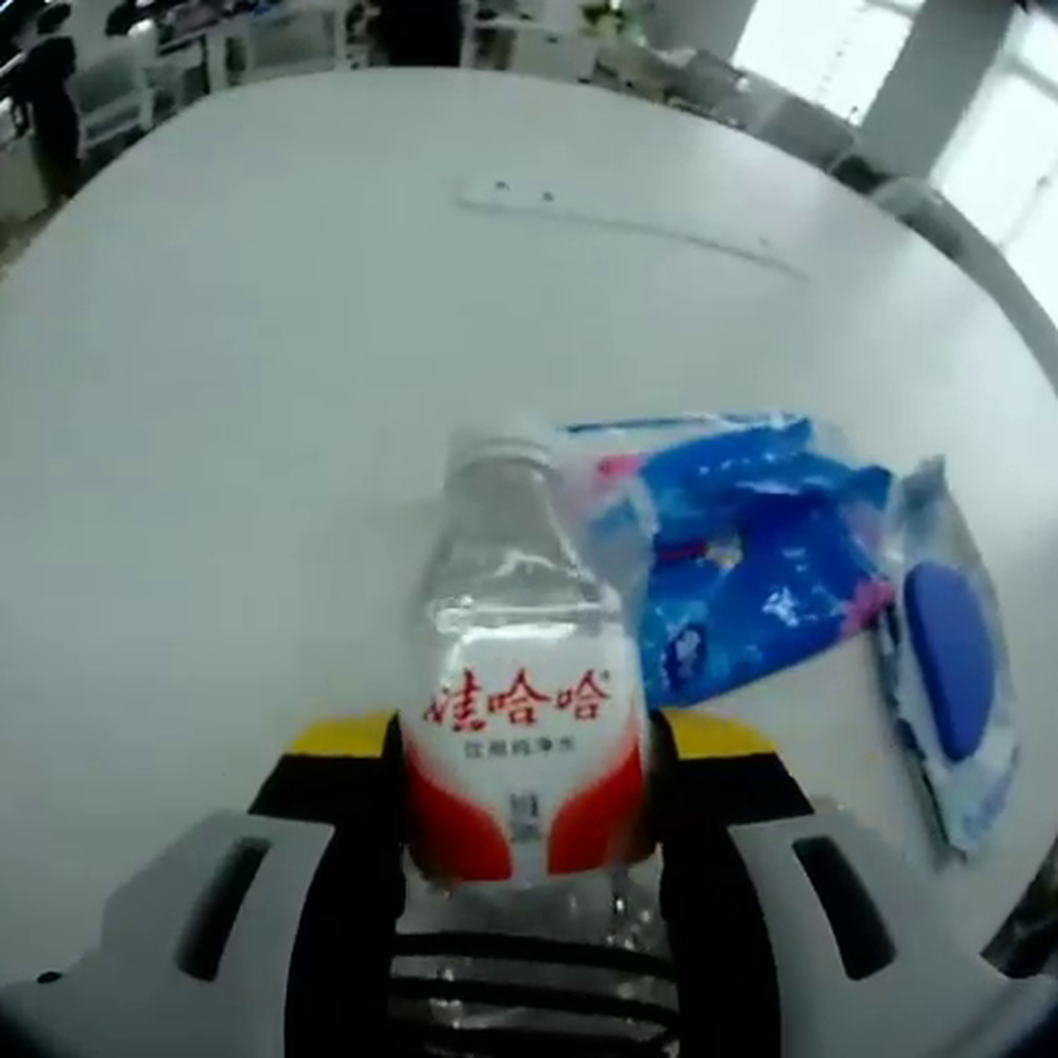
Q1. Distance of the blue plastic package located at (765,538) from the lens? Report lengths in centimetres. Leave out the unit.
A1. 14.8

